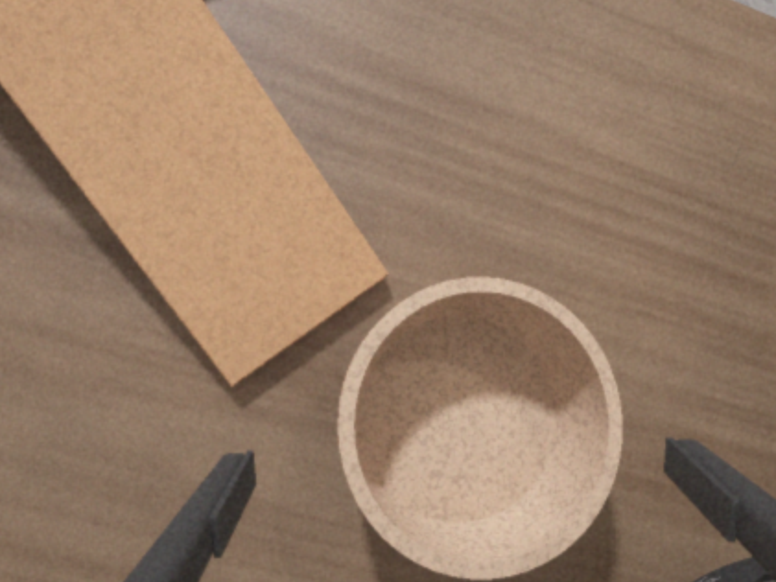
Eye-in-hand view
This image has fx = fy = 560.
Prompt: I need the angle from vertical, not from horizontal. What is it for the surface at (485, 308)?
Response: about 13°

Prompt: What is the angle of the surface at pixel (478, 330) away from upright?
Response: about 89°

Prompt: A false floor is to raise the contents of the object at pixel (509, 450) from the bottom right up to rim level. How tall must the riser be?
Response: about 25 millimeters

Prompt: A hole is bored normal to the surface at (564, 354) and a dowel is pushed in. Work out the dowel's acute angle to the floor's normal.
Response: about 82°

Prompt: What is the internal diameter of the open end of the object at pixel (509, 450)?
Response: about 72 millimeters

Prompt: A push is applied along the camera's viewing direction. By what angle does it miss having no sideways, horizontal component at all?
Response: about 12°

